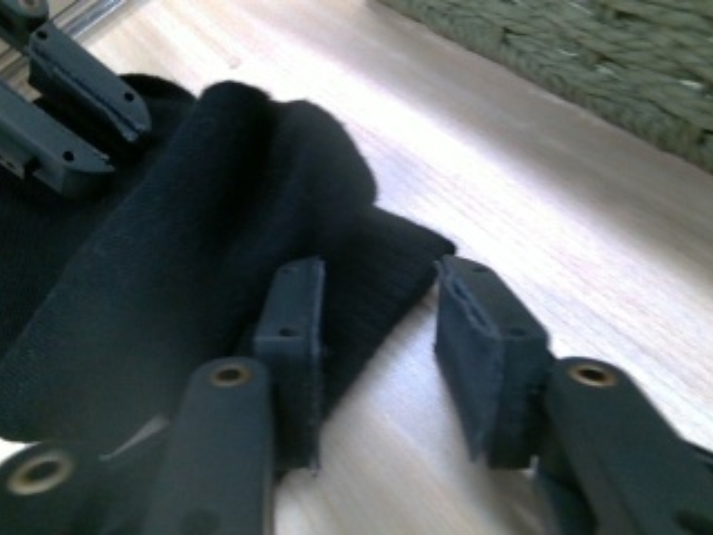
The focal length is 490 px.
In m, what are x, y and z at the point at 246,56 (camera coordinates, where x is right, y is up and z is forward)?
(-0.039, 0.075, 0.170)

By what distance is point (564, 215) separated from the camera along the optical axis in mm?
119

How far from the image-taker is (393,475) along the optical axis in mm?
101

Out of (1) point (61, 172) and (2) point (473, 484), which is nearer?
(2) point (473, 484)

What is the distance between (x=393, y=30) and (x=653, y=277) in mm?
110

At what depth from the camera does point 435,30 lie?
6.05 inches

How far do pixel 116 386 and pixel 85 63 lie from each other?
109mm

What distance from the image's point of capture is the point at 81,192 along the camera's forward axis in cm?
12.5

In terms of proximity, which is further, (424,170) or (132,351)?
(424,170)

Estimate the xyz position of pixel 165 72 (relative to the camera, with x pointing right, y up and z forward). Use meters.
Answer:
(-0.071, 0.072, 0.176)

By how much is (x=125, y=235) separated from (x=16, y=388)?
3.2 centimetres

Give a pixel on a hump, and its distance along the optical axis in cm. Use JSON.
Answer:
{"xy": [246, 143], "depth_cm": 9.4}

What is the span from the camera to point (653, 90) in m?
0.111

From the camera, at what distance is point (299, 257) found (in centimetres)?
9.4

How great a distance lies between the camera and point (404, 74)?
0.150 m

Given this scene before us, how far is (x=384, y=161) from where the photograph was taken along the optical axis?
13.7 centimetres

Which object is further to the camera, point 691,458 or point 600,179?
point 600,179

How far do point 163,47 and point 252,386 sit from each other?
168 millimetres
